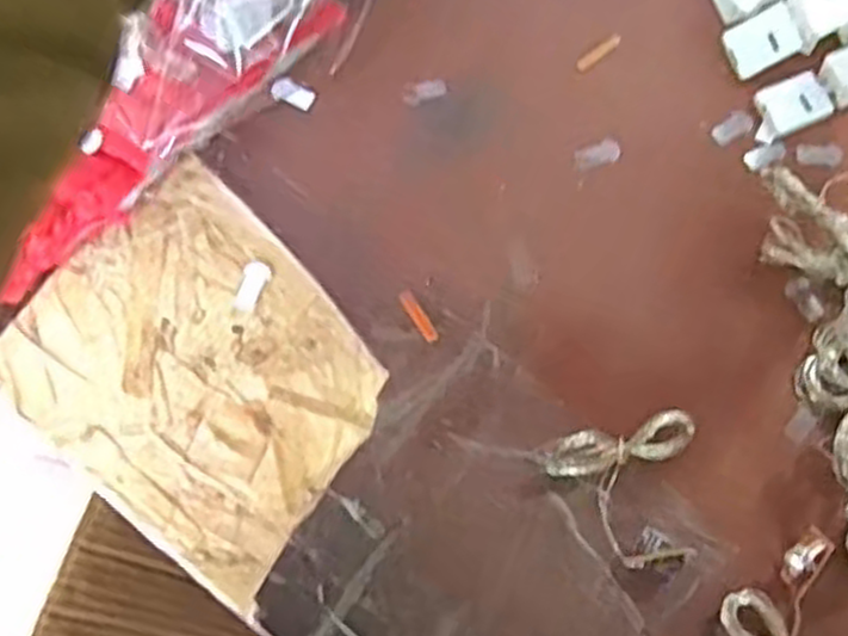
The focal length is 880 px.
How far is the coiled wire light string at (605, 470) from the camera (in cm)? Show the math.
Endpoints: (654, 413), (653, 566)
Physical size: about 5.1 cm
Size in pixels = sqrt((654 - 653)^2 + (566 - 413)^2) = 153 px
Depth = focal length * physical size / size in pixels = 880 * 5.1 / 153 = 29.3 cm
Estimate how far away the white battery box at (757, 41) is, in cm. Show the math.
Endpoints: (728, 59), (796, 21)
Physical size: about 3.1 cm
Size in pixels = sqrt((796 - 728)^2 + (59 - 21)^2) = 78 px
Depth = focal length * physical size / size in pixels = 880 * 3.1 / 78 = 35.0 cm
